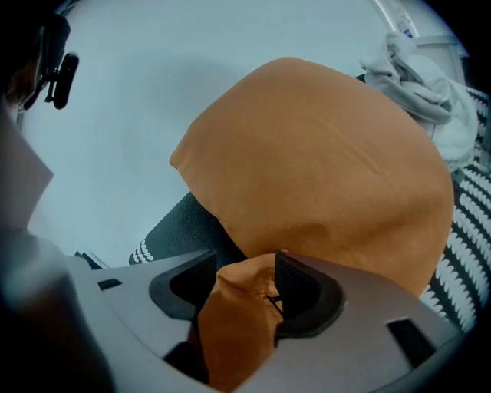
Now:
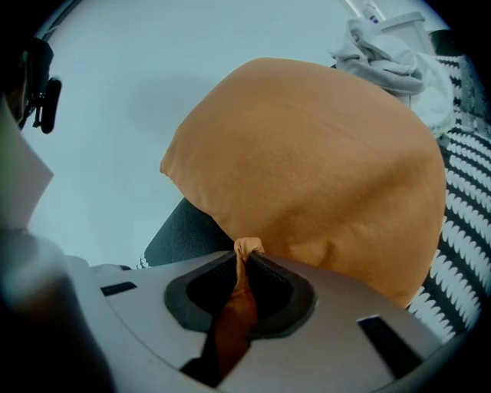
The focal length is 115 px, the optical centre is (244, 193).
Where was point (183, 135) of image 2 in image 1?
[198, 131]
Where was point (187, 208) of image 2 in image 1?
[193, 203]
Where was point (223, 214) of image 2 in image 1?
[232, 222]
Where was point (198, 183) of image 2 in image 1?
[209, 185]
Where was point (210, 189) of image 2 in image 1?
[221, 195]
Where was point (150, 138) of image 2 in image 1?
[163, 127]
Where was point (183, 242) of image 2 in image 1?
[185, 235]
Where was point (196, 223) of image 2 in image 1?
[201, 219]
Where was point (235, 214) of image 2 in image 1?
[243, 224]
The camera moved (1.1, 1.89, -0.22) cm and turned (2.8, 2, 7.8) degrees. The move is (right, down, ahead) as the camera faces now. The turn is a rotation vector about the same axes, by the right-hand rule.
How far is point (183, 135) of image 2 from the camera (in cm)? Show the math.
Match in image 1: (198, 131)
Lens distortion: too large to triangulate
Depth by eye ~ 18.2 cm
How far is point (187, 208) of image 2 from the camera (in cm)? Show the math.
Match in image 1: (193, 203)
Lens distortion: small
With the camera's turn undone = (193, 203) rotated by (-2.8, -2, -7.8) degrees = (190, 216)
Disparity in y = 216 - 208 = 8 px, too small to triangulate
Depth by eye ~ 30.1 cm
